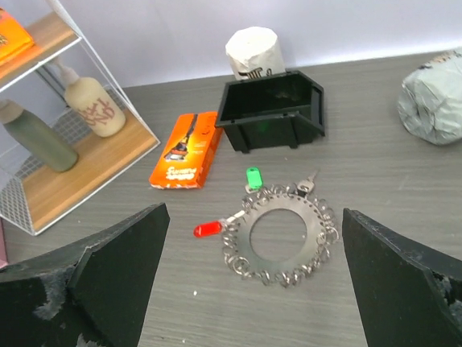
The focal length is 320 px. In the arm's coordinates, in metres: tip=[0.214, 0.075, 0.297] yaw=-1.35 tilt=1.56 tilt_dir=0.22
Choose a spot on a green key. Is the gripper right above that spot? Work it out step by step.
Green key: at (254, 179)
Where the gripper would land: (330, 344)
Offset right in the image ≈ -0.089 m
Offset up in the image ≈ 0.255 m
Image right, in the arm's axes = (cos(yaw), sin(yaw)) = (cos(-1.35), sin(-1.35)) = (0.219, -0.976)
Image up, in the arm's axes = (-sin(yaw), cos(yaw)) = (0.976, 0.219)
Move = offset right × image right + offset up × image up = -0.089 × (0.219, -0.976) + 0.255 × (0.976, 0.219) = (0.229, 0.143) m
Target = tip + move = (0.214, 0.075) + (0.229, 0.143) = (0.443, 0.218) m
Distance to move = √(0.229² + 0.143²) = 0.270 m
Lined up (within 0.02 m)? 0.270 ≥ 0.02, so no
